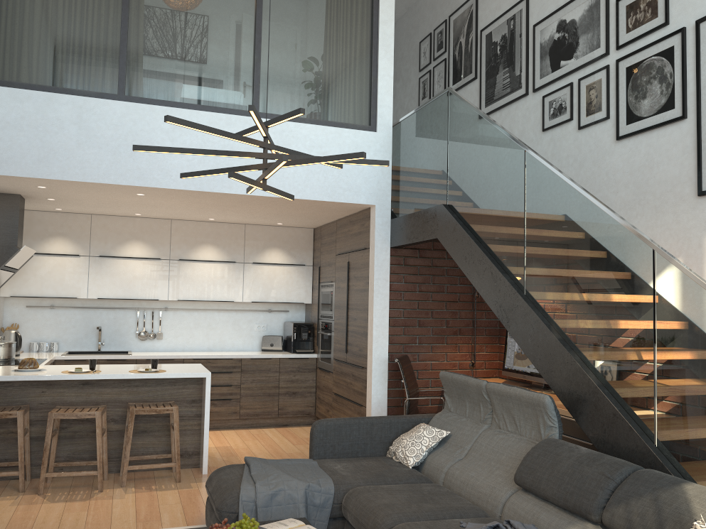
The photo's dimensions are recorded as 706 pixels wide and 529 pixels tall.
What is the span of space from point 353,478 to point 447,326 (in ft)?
8.66

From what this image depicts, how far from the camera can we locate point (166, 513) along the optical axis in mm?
4312

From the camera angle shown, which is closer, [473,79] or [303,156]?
[303,156]

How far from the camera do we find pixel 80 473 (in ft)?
15.5

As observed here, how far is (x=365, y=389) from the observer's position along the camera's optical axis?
6015 millimetres

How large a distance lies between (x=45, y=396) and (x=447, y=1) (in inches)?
244

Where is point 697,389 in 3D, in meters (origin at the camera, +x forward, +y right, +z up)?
(2.77, 1.51, -0.55)

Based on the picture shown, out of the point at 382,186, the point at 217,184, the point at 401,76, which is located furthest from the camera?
the point at 401,76

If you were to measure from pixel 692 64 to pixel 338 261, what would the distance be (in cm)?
387

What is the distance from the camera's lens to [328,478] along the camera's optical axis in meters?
3.75

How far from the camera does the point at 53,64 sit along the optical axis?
5122 mm

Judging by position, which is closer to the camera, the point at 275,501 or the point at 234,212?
the point at 275,501

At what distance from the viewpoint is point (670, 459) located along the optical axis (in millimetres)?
2888

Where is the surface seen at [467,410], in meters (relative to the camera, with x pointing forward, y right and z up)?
(4.31, 0.78, -1.00)

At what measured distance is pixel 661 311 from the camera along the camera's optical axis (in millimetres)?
2969

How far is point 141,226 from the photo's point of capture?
7226 mm

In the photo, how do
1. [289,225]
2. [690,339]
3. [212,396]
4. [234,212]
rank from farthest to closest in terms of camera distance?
1. [289,225]
2. [212,396]
3. [234,212]
4. [690,339]

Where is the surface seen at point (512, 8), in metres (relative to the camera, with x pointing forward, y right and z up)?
(6.31, 1.60, 2.57)

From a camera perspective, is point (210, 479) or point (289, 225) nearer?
point (210, 479)

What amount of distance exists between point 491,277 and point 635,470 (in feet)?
5.66

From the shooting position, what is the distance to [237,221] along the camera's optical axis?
7458 mm

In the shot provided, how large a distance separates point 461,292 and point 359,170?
157cm

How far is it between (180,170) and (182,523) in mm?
2815
